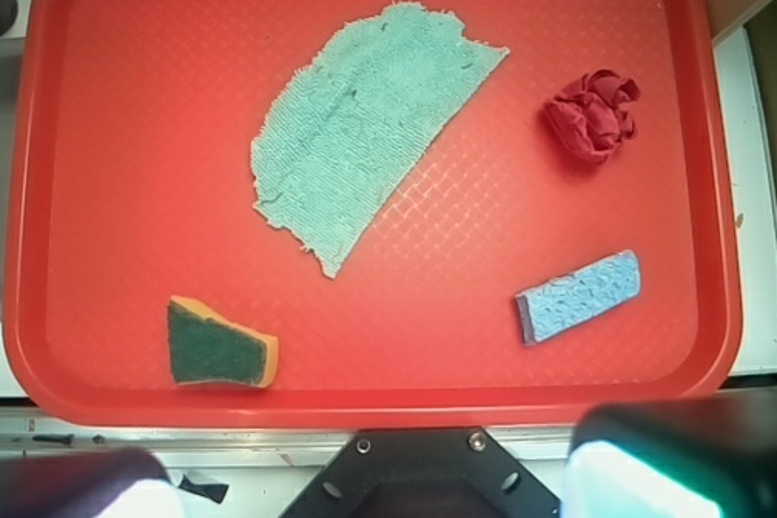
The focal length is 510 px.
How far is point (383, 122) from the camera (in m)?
0.301
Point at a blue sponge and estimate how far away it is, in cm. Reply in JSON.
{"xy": [578, 298], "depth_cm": 28.7}
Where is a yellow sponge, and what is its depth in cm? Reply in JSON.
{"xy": [222, 346], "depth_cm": 26.5}
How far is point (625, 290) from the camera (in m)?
0.290
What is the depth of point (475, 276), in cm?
29.6
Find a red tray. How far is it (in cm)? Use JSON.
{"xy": [373, 398], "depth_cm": 28.0}
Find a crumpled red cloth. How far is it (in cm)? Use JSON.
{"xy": [591, 114], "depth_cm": 27.7}
